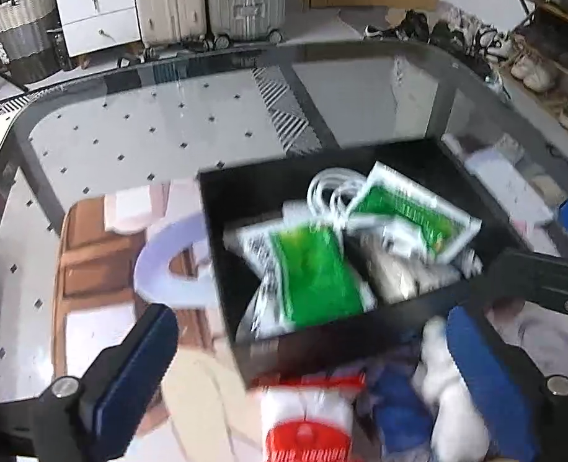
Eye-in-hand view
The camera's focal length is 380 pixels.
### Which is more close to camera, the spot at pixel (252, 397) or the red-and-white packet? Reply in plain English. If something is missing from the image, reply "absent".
The red-and-white packet is closer.

